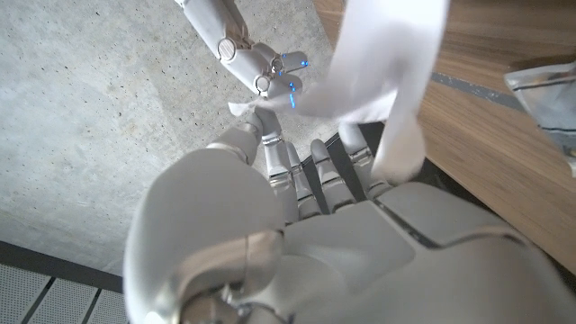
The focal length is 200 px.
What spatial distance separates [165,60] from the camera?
63.4 centimetres

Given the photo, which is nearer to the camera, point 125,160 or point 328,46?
point 328,46

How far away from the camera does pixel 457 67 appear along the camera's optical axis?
0.919ft

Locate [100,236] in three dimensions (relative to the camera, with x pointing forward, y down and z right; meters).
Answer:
(0.979, 0.311, -0.896)

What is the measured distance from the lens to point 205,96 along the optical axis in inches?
28.33

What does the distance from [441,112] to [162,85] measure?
0.78m

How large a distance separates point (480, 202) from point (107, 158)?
1.15m

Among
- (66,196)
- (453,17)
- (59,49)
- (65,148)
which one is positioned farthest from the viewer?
(66,196)

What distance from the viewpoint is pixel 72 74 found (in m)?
0.61

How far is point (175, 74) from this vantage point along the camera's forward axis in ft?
2.17

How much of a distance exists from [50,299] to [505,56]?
162.2 cm

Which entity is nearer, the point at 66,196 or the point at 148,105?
the point at 148,105

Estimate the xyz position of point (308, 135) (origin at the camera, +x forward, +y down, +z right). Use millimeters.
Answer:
(894, -130, 110)

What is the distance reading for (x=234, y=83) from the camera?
714mm

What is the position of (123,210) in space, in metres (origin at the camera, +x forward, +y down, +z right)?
(0.922, 0.182, -0.736)

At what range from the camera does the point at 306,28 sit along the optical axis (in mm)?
670

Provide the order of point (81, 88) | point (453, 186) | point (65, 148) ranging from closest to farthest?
point (453, 186) < point (81, 88) < point (65, 148)

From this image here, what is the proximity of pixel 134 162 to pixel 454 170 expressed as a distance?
1037mm

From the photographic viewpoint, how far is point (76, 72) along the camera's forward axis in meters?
0.61

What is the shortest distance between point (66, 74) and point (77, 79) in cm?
2.8

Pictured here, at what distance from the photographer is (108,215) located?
3.024 feet

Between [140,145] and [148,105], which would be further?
[140,145]

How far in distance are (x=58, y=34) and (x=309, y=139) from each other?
0.84 m
